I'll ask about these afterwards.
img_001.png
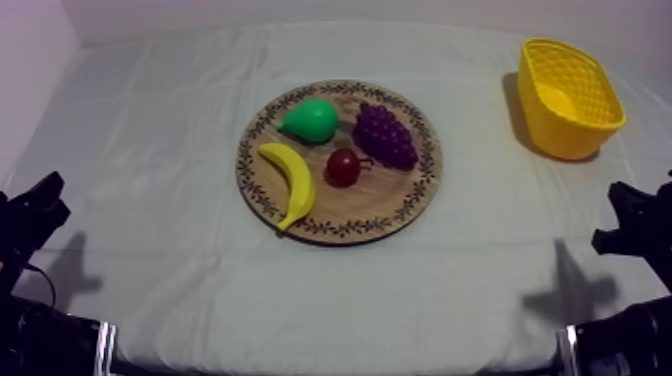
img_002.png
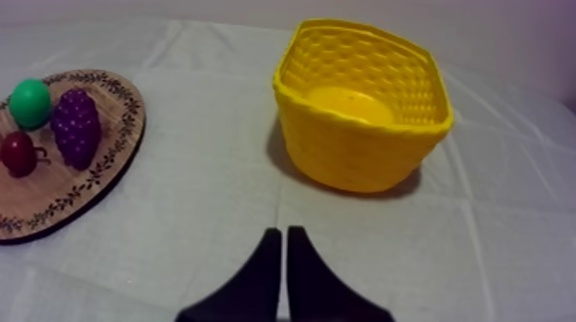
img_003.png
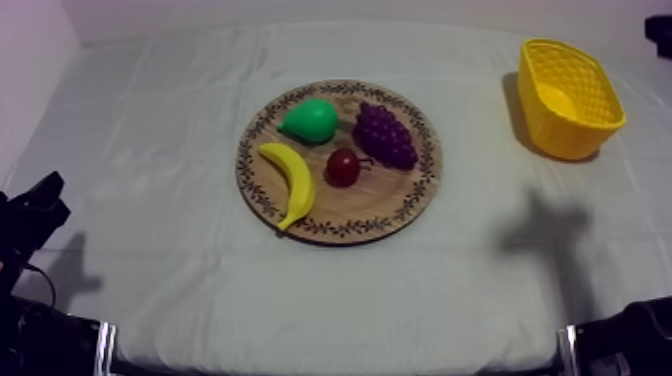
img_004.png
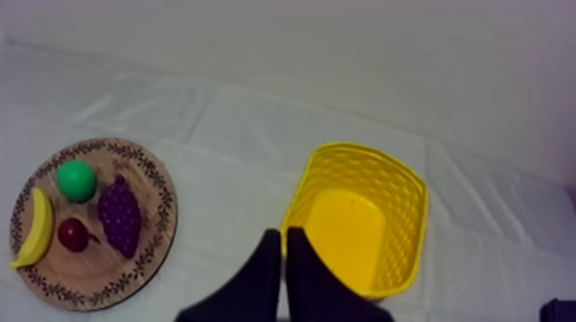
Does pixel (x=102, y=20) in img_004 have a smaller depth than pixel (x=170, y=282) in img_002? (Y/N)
N
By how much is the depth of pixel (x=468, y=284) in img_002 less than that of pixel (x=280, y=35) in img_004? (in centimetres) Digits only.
28.1
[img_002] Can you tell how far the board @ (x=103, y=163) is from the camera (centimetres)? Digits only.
31.6
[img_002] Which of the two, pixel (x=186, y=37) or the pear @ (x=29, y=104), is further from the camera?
pixel (x=186, y=37)
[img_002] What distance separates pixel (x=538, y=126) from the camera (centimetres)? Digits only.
52.5
